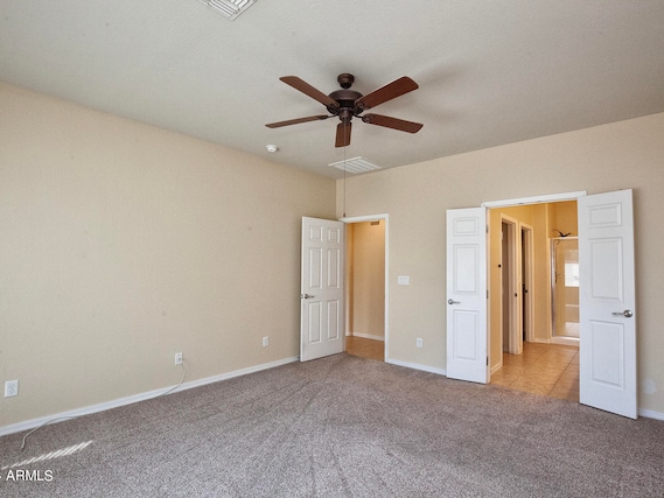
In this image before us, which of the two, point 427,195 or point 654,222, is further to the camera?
point 427,195

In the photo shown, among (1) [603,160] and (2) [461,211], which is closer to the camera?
(1) [603,160]

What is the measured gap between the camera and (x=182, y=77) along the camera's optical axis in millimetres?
2770

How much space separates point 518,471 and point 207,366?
320cm

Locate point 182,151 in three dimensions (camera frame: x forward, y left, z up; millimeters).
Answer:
(3968, 1639, 1077)

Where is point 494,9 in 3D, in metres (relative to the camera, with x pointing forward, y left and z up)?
(1.98, -0.91, 1.35)

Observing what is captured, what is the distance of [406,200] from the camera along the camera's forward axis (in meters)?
4.97

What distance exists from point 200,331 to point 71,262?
1426mm

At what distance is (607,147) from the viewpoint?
135 inches

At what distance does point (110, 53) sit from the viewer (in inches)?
97.4

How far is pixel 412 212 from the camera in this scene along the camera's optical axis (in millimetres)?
4900

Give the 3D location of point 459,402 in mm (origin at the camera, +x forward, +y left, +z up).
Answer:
(3487, -1258, -1522)

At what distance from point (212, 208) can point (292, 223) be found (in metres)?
1.22

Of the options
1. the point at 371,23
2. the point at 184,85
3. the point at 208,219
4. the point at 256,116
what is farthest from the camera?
the point at 208,219

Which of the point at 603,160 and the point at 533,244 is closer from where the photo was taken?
the point at 603,160

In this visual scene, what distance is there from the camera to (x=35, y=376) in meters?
3.00

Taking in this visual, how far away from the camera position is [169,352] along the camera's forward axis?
12.5 feet

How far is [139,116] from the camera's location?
349cm

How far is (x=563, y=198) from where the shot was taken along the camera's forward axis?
12.0 ft

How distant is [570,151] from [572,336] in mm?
4574

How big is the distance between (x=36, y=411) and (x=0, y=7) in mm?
2906

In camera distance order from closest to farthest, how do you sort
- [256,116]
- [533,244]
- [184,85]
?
[184,85] → [256,116] → [533,244]

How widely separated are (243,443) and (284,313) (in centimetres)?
234
